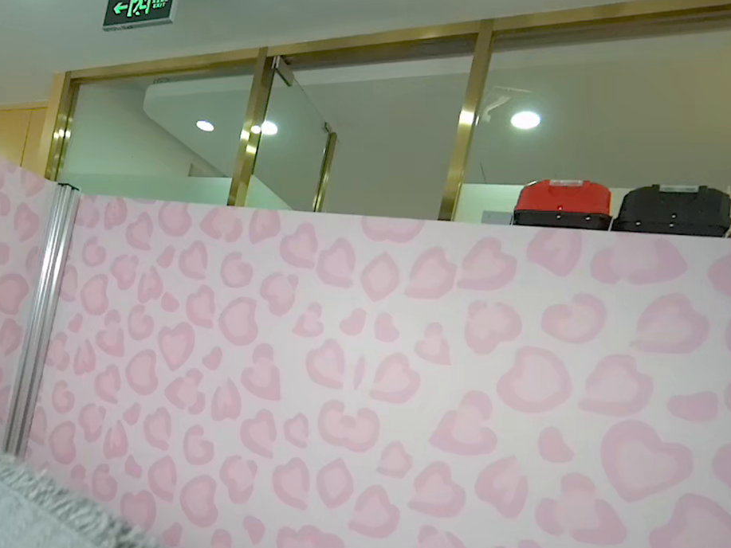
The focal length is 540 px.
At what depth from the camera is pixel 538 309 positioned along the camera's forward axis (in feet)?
2.254

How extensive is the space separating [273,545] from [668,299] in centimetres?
52.0

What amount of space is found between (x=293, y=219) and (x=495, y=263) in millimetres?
271

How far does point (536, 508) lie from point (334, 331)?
0.300m

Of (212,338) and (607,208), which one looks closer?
(212,338)

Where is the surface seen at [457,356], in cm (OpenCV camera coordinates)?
(10.1, 9.7, 69.8)

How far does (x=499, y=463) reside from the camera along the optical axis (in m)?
0.658

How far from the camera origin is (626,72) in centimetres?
220.7

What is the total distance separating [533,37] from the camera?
217.2 cm

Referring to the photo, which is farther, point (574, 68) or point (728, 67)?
point (574, 68)

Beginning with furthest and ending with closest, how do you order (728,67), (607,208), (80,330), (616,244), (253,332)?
(728,67) > (607,208) > (80,330) > (253,332) > (616,244)

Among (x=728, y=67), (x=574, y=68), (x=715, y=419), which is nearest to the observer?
(x=715, y=419)

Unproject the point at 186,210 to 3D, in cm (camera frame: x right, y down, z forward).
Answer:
(-29.0, -9.8, 84.9)

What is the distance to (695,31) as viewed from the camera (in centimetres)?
203.0

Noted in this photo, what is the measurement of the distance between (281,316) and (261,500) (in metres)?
0.246

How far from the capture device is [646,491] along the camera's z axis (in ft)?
2.024

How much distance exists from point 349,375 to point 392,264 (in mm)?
147

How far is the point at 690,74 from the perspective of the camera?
214.3cm

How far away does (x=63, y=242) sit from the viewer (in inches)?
34.88

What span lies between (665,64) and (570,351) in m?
1.764

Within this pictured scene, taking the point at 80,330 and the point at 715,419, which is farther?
the point at 80,330

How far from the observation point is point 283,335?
76.4 centimetres

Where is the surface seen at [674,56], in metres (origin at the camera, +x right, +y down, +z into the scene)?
(0.891, -0.604, 2.118)
